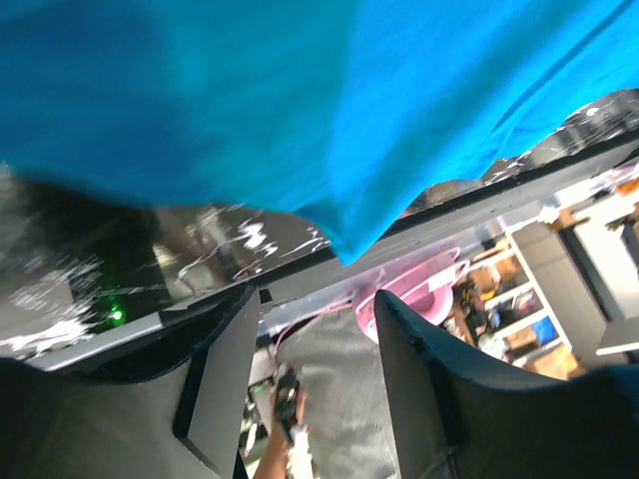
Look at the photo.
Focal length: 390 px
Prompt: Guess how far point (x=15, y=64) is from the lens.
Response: About 4.7 cm.

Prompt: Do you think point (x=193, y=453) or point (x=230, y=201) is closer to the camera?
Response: Point (x=193, y=453) is closer to the camera.

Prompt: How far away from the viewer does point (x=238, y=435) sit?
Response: About 11.5 cm from the camera.

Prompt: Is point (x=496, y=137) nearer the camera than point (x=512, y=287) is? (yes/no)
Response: Yes.

